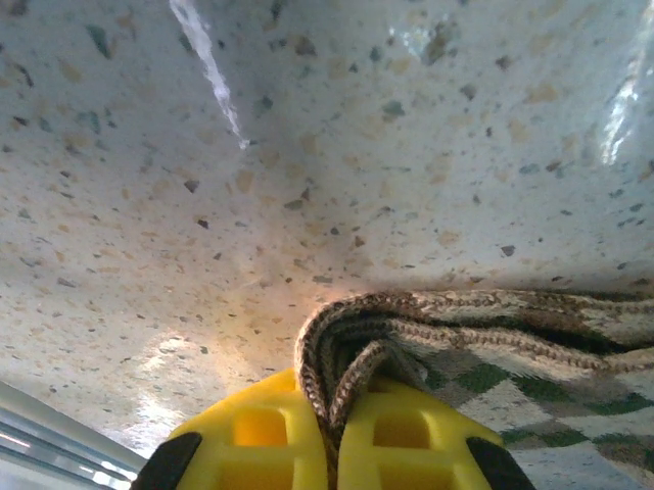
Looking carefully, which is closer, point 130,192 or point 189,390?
point 130,192

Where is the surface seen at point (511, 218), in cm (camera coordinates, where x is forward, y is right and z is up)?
(6.6, 3.1, 0.4)

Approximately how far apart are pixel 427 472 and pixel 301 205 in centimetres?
4.5

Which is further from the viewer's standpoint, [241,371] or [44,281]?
[241,371]

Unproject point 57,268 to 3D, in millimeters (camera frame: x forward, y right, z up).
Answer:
(83, -57, -5)

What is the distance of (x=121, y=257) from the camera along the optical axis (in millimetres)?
79

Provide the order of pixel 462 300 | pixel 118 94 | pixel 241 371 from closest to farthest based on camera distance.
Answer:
1. pixel 118 94
2. pixel 462 300
3. pixel 241 371

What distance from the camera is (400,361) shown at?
0.283 ft

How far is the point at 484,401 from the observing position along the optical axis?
0.341ft

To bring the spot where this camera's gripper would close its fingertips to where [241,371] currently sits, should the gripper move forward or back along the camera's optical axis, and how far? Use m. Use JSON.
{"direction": "forward", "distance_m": 0.020}

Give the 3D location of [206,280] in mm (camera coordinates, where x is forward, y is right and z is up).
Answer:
(83, -25, -7)

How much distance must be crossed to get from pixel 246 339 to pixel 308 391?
30 mm

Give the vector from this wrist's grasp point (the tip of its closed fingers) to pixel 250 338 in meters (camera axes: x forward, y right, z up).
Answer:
(0.006, -0.020, 0.011)

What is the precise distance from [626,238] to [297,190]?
0.186 ft

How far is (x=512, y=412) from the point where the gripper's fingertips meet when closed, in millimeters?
54

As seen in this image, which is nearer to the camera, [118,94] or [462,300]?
[118,94]

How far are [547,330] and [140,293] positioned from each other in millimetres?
87

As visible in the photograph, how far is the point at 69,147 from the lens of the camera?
0.060m

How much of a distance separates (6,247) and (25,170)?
24 mm

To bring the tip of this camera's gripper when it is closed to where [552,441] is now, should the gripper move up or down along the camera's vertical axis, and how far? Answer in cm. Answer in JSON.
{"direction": "down", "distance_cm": 3.0}

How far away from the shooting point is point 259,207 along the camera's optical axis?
2.64 inches

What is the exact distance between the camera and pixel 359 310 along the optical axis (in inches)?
3.29

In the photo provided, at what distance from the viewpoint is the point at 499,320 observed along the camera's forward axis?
82 millimetres

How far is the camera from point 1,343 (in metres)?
0.109

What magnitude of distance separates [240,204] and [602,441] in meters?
0.133

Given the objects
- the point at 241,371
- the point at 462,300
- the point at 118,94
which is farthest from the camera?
the point at 241,371

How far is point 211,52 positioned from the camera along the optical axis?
4.9 centimetres
